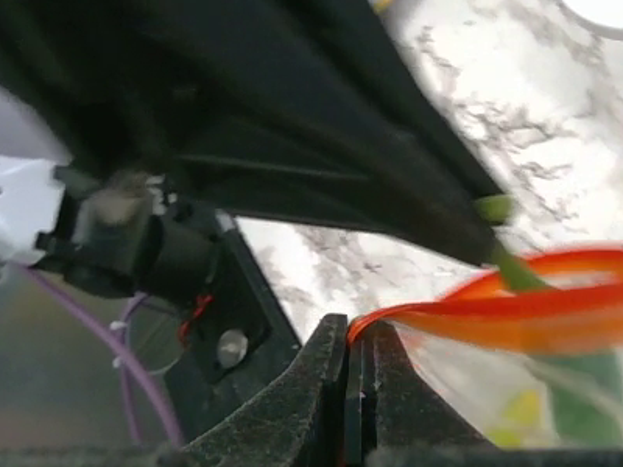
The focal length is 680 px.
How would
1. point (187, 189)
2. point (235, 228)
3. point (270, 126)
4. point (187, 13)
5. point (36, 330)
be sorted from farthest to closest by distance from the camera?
point (36, 330) → point (235, 228) → point (187, 189) → point (270, 126) → point (187, 13)

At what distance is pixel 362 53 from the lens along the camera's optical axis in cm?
13.9

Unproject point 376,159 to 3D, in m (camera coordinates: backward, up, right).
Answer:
(-0.143, 0.016, 0.014)

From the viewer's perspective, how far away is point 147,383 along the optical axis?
0.579 metres

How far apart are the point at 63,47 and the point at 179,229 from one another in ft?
1.394

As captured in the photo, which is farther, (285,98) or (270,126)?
(270,126)

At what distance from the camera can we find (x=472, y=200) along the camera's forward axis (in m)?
0.154

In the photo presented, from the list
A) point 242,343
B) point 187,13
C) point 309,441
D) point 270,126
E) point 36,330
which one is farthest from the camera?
point 36,330

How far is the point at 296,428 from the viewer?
0.276 feet

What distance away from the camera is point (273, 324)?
1.667 ft

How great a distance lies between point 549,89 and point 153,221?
297 millimetres

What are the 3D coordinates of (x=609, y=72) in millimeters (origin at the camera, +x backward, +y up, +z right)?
(-391, 98, 180)

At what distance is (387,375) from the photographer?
10.3cm

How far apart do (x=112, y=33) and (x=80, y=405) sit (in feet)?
1.881

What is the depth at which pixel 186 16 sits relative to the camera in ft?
0.374

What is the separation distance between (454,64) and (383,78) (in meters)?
0.352

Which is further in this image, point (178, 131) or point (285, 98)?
point (178, 131)

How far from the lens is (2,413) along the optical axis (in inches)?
28.55

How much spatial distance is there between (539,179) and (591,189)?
0.109 feet

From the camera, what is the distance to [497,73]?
1.463ft

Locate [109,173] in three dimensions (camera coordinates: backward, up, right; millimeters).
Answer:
(-166, 14, -47)

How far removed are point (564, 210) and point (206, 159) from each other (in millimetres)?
284

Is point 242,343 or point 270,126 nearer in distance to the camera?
point 270,126
